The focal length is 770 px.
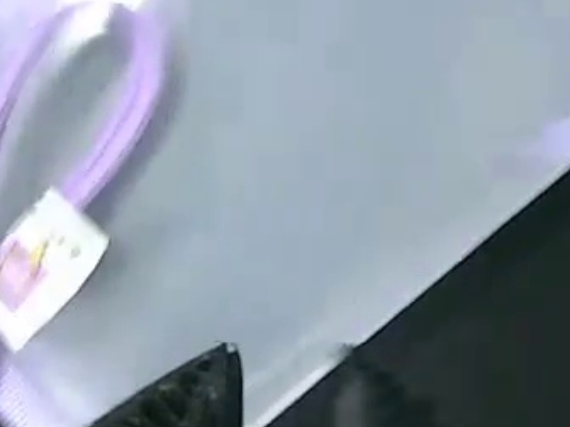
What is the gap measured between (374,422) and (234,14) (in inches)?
4.93

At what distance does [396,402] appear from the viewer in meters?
0.114

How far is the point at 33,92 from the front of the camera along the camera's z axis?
198 mm

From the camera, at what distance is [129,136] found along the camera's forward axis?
196 millimetres

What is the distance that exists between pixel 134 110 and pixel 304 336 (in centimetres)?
7.5

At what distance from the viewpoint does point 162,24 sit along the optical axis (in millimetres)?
199

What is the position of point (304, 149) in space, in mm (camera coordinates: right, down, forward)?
(5, -17, 205)

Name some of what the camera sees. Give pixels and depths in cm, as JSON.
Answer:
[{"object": "pouch", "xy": [401, 75], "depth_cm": 20.4}]

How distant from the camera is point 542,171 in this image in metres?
0.210

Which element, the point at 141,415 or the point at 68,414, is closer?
the point at 141,415

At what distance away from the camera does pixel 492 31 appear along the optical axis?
0.673 feet

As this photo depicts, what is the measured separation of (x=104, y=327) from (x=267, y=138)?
0.067 metres

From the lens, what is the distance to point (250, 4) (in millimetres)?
201

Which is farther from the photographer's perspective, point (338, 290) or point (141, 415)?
point (338, 290)

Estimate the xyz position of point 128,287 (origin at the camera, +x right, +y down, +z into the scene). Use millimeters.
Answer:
(-42, 20, 204)

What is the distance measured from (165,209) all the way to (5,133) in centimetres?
4.4

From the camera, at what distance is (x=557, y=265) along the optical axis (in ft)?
0.698
